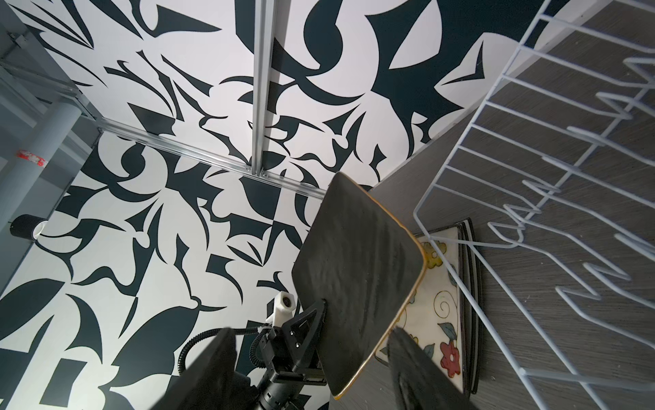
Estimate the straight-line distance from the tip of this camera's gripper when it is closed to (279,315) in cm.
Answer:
32.2

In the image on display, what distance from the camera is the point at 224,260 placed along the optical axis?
774 millimetres

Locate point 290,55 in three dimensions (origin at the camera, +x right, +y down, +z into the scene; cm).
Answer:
(-4.3, -28.2, 45.5)

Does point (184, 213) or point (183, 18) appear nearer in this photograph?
point (183, 18)

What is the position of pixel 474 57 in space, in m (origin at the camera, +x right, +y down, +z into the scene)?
(0.273, -0.236, 0.387)

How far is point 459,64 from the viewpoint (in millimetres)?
401

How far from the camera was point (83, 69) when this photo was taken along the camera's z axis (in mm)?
582

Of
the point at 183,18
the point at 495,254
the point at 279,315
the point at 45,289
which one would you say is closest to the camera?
the point at 495,254

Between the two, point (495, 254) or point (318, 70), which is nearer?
point (495, 254)

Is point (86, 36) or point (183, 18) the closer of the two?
point (183, 18)

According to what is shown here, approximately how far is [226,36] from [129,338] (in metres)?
0.76

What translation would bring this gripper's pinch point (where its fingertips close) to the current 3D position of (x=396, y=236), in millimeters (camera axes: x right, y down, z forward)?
(86, -22, 139)

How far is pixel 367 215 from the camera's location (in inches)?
10.89

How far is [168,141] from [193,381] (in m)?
0.93

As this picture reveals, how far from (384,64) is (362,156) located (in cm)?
27.9

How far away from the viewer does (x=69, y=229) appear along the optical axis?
0.68 meters

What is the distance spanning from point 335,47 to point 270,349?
0.48m

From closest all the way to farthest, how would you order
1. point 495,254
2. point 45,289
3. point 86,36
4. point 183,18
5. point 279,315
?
point 495,254 → point 279,315 → point 183,18 → point 86,36 → point 45,289

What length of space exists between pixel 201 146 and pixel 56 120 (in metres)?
1.99

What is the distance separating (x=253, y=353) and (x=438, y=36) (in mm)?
552

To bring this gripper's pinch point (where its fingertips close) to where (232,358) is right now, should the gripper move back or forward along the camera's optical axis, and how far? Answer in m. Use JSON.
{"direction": "back", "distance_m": 0.020}

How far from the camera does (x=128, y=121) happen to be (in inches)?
29.90

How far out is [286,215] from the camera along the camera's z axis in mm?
883

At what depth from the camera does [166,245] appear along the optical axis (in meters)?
0.74

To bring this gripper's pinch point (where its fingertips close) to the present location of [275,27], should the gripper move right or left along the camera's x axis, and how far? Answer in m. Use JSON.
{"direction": "left", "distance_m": 0.066}

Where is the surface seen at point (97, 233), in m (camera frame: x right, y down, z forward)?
(-0.648, 0.071, 0.693)

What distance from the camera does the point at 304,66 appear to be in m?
0.47
